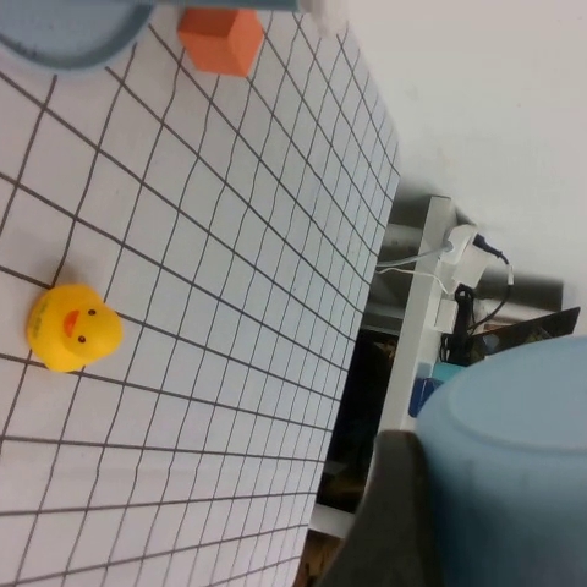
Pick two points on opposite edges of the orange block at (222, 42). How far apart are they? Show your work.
Real span ≈ 5.6 cm
Edge pixels: (181, 41), (260, 43)
Span in the image = sqrt((260 - 181)^2 + (43 - 41)^2) = 79 px
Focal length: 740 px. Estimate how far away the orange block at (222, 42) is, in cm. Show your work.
Distance = focal length * real span / span in the image = 740 * 5.6 / 79 = 52.5 cm
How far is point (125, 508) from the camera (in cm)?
51.9
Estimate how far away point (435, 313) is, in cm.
121.6
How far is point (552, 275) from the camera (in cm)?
129.0
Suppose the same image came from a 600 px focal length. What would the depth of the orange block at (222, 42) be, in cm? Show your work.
Distance = focal length * real span / span in the image = 600 * 5.6 / 79 = 42.5 cm
